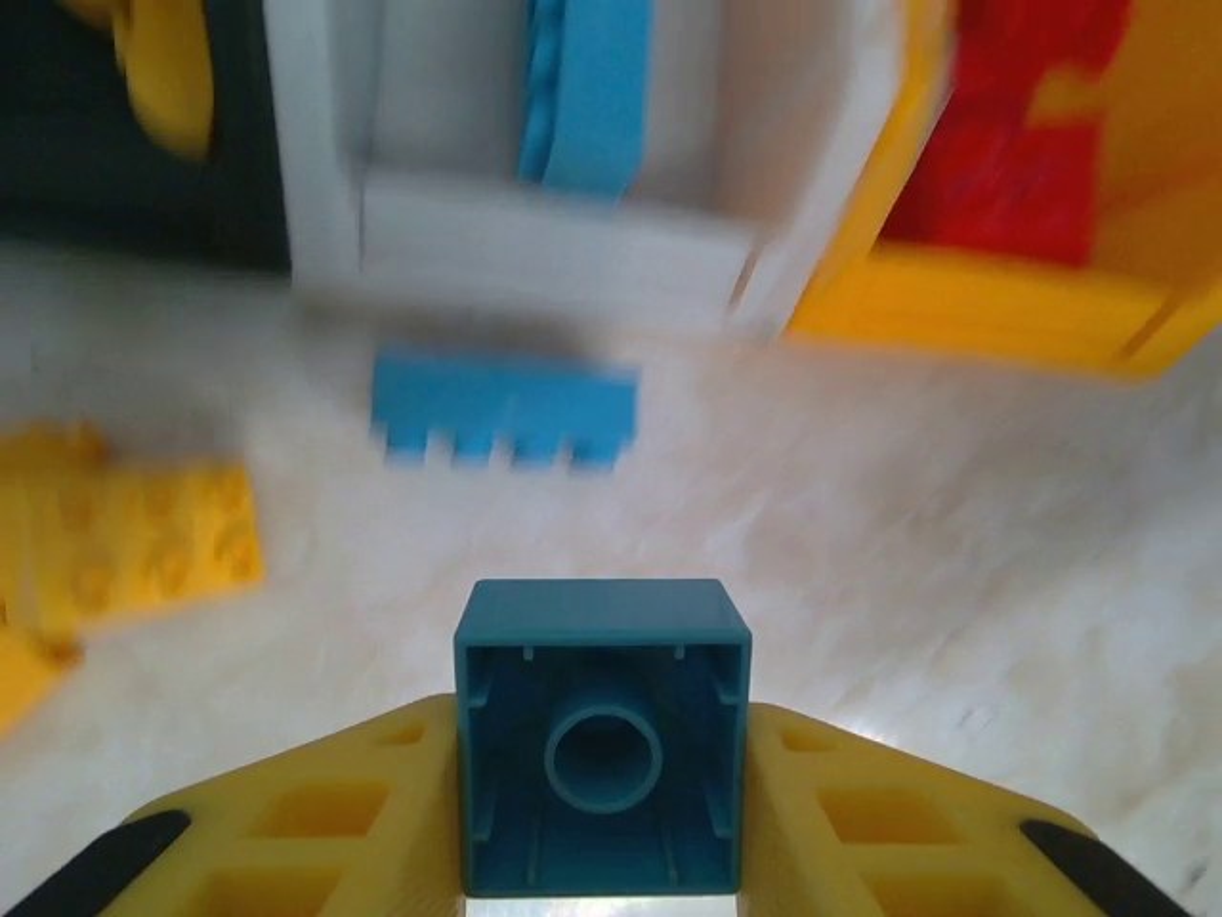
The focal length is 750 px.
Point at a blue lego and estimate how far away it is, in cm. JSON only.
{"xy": [600, 686], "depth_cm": 8.3}
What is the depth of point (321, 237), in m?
0.163
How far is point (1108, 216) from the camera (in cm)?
22.7
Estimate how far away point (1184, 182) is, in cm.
20.6
